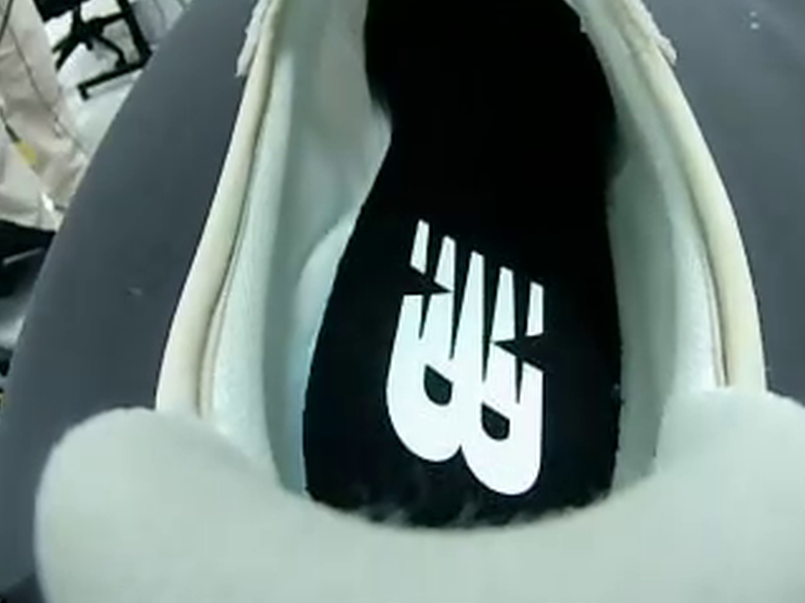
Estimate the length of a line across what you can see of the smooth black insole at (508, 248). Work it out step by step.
Real size ~ 5.7 cm
Opposite edges: (352, 238), (609, 256)
Size in the image = sqrt((609 - 352)**2 + (256 - 238)**2) = 258 px
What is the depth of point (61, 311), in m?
0.153
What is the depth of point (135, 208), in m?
0.181
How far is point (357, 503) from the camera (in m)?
0.083
